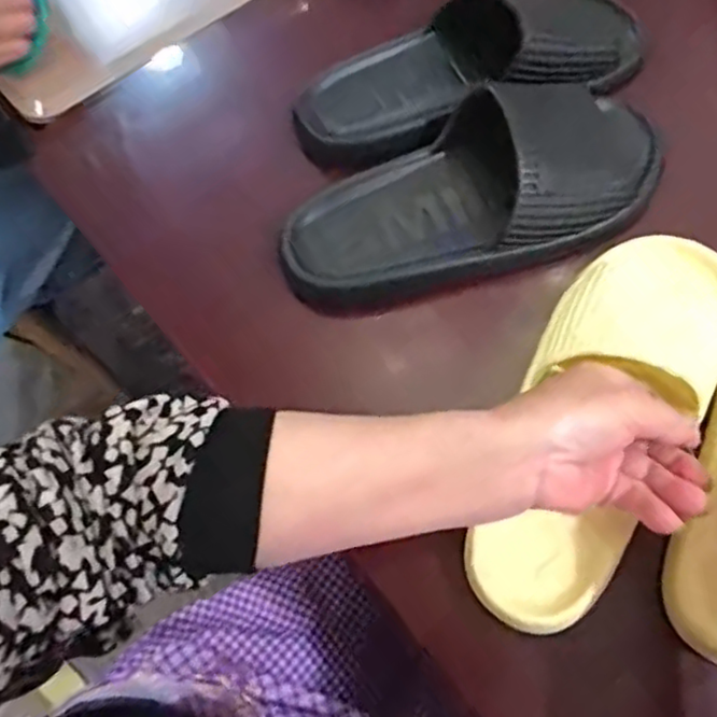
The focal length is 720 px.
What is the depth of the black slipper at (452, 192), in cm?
49.1
